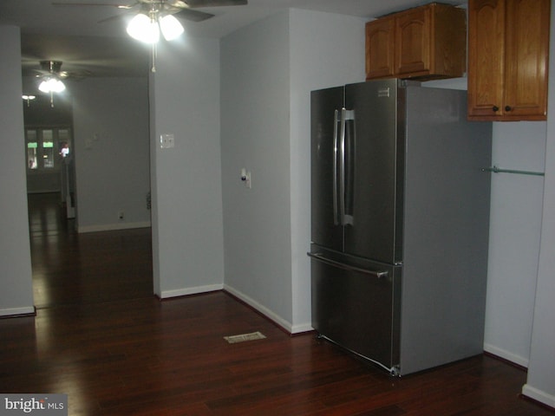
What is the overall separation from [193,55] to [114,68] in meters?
2.98

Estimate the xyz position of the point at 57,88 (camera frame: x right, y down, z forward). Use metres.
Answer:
(-2.86, -1.55, 7.23)

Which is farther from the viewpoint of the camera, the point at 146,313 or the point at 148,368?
the point at 146,313

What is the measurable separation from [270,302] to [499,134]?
2143 millimetres

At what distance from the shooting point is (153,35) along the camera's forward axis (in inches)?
120

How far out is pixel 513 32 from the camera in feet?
10.00

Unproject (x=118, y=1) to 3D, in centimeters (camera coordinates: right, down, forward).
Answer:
(-108, -140, 378)

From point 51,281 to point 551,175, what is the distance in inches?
194

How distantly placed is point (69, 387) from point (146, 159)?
6.34 metres

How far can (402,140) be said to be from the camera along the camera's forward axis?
3.27 metres

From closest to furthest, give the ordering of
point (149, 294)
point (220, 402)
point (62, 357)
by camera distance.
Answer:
point (220, 402) → point (62, 357) → point (149, 294)

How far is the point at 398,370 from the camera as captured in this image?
3410 millimetres

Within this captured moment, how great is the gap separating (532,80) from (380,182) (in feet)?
3.27

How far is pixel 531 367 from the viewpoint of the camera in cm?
308

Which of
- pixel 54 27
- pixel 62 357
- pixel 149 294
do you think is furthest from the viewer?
pixel 149 294

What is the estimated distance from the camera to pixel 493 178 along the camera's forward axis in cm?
365

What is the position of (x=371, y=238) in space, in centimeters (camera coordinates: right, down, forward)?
(59, 19, 348)

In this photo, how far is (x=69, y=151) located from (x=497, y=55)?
983cm

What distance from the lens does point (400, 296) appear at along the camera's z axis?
132 inches

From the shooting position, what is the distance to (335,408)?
306cm

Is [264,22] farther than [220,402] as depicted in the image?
Yes

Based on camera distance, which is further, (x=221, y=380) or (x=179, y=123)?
(x=179, y=123)

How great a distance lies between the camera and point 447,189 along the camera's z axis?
346cm
